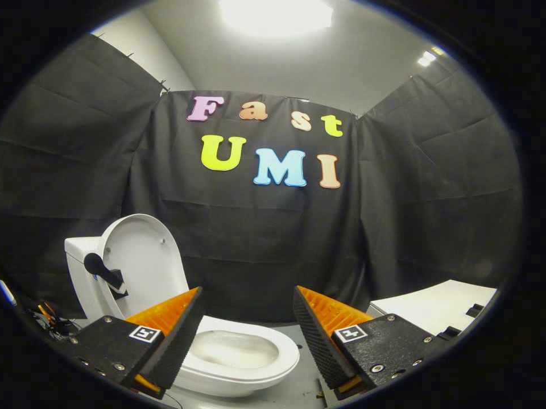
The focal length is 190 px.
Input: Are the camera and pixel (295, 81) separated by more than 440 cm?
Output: No
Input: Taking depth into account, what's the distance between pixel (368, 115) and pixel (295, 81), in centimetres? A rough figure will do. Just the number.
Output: 205
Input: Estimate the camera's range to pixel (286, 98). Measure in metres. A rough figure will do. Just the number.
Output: 1.52
